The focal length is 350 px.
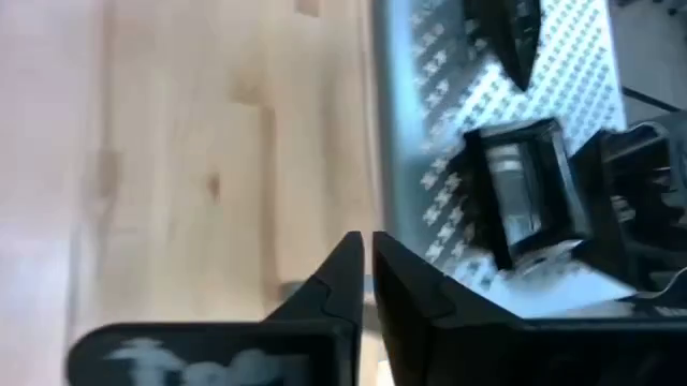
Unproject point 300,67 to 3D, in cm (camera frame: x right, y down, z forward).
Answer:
(-3.7, -11.3, 31.2)

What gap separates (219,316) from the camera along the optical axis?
0.25 m

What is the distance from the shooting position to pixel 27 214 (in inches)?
8.07

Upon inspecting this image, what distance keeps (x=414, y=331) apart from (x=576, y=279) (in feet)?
0.64

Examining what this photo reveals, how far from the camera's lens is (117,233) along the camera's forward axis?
22.6 cm

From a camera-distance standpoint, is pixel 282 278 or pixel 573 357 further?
pixel 282 278

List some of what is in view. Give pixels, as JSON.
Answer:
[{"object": "flat square", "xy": [523, 204]}]

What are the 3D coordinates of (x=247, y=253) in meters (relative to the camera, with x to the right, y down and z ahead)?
(-0.071, 0.046, 0.264)

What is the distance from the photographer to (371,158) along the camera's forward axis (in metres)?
0.34

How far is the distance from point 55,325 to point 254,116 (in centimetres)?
19.0

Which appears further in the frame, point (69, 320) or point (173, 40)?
point (173, 40)

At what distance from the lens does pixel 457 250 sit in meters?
0.16

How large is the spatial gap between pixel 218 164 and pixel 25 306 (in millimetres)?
141

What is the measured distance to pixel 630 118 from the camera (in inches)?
98.24

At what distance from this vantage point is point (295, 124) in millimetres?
302

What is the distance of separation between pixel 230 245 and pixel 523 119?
0.702 ft

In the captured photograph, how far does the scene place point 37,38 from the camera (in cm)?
21.9

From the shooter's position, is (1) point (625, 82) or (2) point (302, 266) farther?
(1) point (625, 82)
